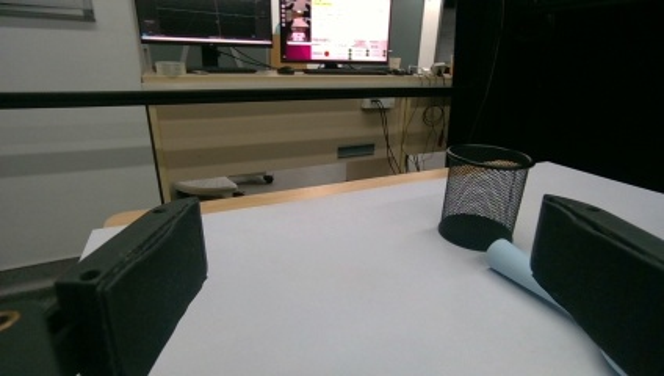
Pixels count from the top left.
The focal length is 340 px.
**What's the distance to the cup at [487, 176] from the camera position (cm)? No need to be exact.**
Estimated at 34 cm.

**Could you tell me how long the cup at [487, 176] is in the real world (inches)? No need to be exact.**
I make the cup at [487, 176] about 5 in.

